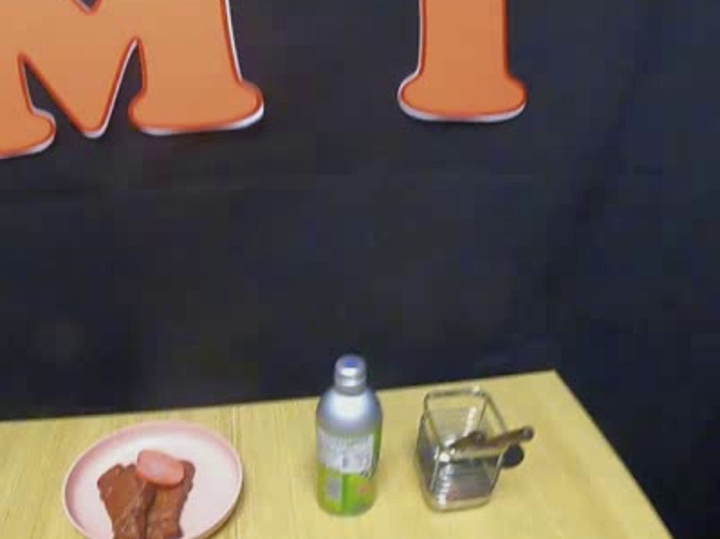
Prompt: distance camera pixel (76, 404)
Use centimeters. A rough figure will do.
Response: That's 80 centimeters.

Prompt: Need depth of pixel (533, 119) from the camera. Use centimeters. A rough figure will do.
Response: 69 centimeters, roughly.

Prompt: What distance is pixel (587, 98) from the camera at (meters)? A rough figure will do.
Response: About 0.68 meters.

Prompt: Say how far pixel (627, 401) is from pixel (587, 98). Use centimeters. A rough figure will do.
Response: Just about 49 centimeters.

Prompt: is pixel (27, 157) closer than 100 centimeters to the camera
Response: Yes

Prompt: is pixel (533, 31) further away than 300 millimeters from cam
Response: Yes

